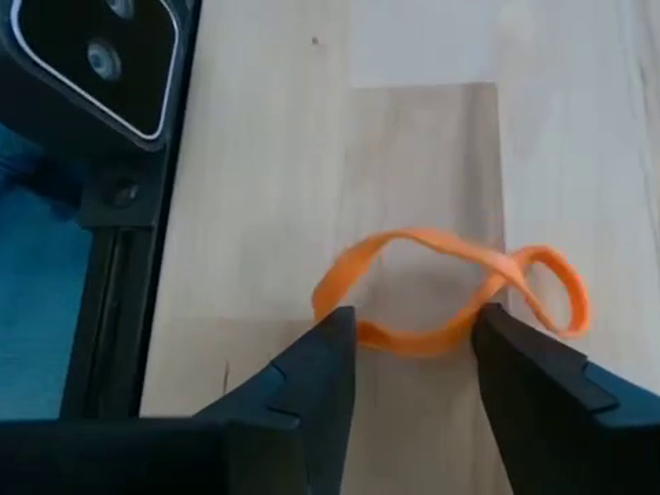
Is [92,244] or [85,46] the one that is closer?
[85,46]

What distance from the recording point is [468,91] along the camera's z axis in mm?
119

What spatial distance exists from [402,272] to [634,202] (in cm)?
6.0

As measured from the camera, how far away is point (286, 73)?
0.434 feet

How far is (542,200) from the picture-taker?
0.350ft

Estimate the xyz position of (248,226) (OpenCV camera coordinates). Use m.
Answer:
(-0.021, -0.006, 0.122)

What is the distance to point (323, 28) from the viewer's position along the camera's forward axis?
134 mm

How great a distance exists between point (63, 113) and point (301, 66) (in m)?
0.06

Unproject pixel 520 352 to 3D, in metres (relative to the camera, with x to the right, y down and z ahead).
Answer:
(0.033, 0.018, 0.075)

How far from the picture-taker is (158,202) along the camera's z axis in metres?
0.13

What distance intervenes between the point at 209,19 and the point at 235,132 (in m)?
0.04

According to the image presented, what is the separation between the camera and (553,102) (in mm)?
113

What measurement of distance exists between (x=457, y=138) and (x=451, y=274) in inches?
1.45

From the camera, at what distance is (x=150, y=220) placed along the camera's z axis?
0.12 m

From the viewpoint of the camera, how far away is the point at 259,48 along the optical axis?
13.7 cm

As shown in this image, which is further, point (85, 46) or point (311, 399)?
point (85, 46)

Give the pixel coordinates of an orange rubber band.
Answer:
(446, 297)

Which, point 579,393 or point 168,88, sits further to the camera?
point 168,88
